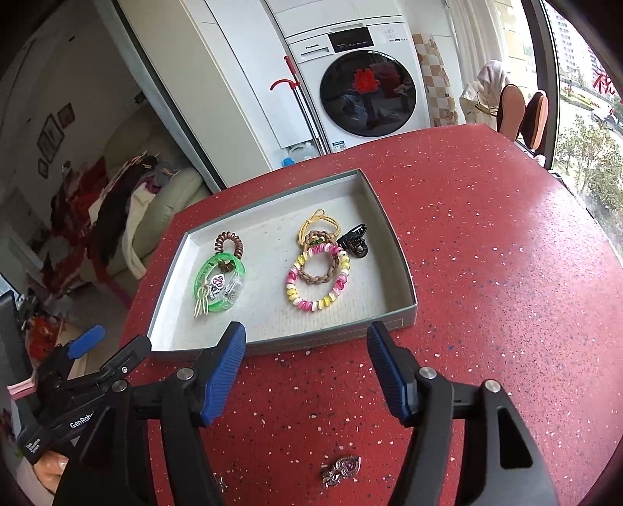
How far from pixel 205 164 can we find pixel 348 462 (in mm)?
1221

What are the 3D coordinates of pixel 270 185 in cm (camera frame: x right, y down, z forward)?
(-6.4, -15.1, 42.9)

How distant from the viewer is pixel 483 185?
24.2 cm

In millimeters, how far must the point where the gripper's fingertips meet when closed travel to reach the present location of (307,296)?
108

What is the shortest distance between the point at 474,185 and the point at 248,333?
1.094ft

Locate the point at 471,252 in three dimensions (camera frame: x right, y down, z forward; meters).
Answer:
(0.167, -0.014, 0.198)

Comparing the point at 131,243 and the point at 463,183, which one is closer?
the point at 463,183

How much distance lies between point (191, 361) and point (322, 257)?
19.0 centimetres

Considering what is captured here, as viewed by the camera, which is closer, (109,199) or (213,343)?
(213,343)

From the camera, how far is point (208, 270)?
29.8cm

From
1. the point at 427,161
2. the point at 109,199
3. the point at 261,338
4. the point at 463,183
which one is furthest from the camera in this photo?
the point at 109,199

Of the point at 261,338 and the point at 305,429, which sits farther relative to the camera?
the point at 261,338

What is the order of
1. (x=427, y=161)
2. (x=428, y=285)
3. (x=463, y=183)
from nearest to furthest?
(x=428, y=285) < (x=463, y=183) < (x=427, y=161)

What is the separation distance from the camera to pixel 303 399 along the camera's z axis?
17.5 centimetres

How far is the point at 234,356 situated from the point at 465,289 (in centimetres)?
19.4

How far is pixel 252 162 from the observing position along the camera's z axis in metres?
1.016

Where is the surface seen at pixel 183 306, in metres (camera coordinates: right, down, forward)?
(-0.167, 0.057, 0.297)

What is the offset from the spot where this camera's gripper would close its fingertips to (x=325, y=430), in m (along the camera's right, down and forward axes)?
(0.015, 0.090, 0.023)

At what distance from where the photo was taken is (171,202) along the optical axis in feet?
2.824

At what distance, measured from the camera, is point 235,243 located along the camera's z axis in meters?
0.321

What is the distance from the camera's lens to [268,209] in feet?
1.098

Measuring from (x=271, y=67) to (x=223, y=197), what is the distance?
36.57 inches

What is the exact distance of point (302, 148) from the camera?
126.0 centimetres

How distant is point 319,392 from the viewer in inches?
6.90

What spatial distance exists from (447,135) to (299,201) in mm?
318

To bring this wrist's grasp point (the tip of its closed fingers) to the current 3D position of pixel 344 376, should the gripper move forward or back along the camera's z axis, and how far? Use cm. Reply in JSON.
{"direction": "forward", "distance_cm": 4.7}

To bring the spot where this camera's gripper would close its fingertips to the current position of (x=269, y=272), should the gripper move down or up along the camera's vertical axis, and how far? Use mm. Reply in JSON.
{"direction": "up", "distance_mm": 28}
